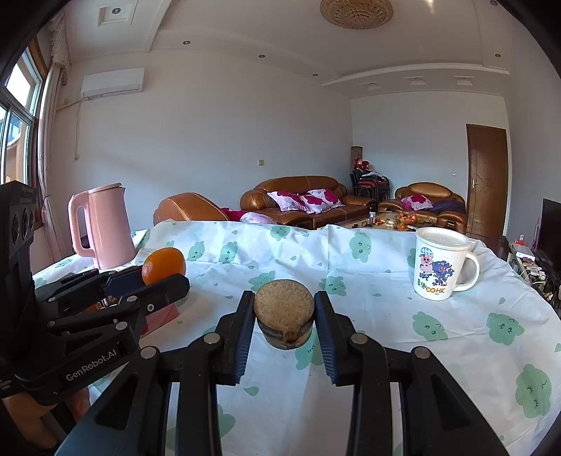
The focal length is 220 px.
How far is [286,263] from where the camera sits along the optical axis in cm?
42.5

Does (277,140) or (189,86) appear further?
(277,140)

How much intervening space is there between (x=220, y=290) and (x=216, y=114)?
2.795 metres

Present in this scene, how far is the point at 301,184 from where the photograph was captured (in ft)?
10.490

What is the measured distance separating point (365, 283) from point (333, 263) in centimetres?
8.3

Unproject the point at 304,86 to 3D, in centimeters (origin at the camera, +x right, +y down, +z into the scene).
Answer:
(39.3, -281.6, 316.7)

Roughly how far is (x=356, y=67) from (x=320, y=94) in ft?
3.204

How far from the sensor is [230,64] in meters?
2.253

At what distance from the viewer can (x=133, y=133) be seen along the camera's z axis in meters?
1.777

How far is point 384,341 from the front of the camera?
20.8 cm

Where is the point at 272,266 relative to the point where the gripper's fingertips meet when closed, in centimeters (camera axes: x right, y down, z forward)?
(-2.2, 1.2, 28.5)

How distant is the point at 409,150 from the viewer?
342.6cm

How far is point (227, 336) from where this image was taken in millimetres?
79

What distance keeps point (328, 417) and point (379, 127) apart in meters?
4.854

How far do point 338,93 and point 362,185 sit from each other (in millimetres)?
2129

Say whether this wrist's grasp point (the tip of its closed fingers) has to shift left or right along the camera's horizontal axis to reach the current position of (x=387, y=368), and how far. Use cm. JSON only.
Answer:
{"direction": "right", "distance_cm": 3.5}

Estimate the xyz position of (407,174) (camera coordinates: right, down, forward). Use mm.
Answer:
(2445, -1325, 3568)

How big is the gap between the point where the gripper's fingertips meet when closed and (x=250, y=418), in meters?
0.114

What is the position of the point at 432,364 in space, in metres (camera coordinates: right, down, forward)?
(0.054, 0.045, 0.055)

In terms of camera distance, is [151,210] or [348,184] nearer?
[151,210]

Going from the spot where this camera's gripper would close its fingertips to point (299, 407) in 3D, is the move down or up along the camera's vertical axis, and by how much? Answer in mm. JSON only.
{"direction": "down", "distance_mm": 103}

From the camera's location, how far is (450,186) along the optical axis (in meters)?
2.974

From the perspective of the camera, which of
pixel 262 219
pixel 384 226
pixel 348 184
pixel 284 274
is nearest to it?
pixel 284 274

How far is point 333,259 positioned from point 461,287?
0.247m

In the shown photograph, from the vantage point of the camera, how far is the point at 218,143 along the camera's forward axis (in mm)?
2503

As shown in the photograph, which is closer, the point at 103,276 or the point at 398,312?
the point at 103,276

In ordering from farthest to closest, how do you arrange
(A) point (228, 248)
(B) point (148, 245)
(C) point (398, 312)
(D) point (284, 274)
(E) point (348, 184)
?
(E) point (348, 184) → (B) point (148, 245) → (A) point (228, 248) → (D) point (284, 274) → (C) point (398, 312)
